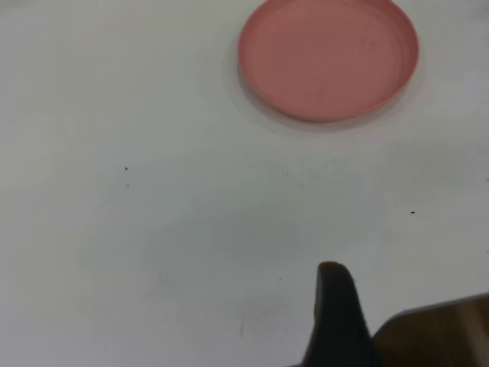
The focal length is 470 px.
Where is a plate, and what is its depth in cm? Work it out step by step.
Location: (328, 57)
Edge pixels: (238, 61), (416, 61)
Apparent size = 416 − 238 = 178 px
True size ≈ 19.7 cm
Distance from the camera = focal length × true size ÷ apparent size = 470 × 19.7 ÷ 178 = 52.0 cm
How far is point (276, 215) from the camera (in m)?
0.46
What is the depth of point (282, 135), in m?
0.51
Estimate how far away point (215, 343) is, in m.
0.41
